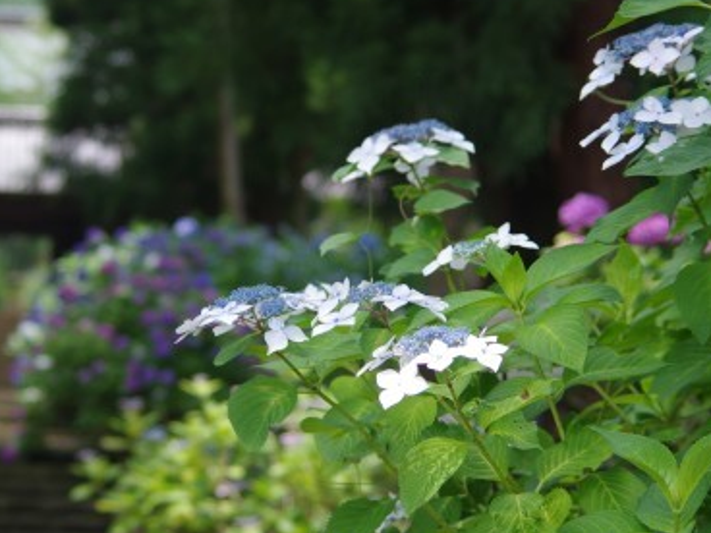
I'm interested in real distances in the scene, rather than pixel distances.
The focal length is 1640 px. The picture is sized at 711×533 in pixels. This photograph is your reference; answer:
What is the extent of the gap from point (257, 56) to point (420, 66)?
2.74 metres

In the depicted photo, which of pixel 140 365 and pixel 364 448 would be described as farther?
pixel 140 365

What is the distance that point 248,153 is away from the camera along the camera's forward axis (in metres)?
18.2

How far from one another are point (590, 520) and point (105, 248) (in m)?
8.32

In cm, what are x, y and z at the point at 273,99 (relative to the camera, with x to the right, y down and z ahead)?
(-58, -119, 1165)

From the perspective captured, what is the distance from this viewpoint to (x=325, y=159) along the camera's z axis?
368 inches

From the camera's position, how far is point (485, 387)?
219 cm

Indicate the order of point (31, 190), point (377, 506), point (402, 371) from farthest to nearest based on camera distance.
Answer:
point (31, 190), point (377, 506), point (402, 371)

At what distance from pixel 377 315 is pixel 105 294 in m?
7.53

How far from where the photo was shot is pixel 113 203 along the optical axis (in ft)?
65.4

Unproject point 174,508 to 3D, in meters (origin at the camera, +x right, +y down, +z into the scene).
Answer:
(-0.66, 0.88, 5.98)

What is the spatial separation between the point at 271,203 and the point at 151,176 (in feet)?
4.81

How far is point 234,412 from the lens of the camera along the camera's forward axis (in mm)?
2011

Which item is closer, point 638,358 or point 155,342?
point 638,358

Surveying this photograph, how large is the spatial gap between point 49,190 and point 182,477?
62.1ft

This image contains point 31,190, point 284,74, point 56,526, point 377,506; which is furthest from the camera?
point 31,190

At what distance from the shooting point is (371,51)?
28.8 feet

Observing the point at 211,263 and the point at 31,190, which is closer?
the point at 211,263

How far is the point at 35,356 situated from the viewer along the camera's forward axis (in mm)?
9342

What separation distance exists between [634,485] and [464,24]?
22.8 ft

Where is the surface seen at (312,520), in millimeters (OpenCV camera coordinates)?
(-150, 878, 5679)

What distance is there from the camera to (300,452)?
19.0 ft

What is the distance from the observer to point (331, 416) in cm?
210
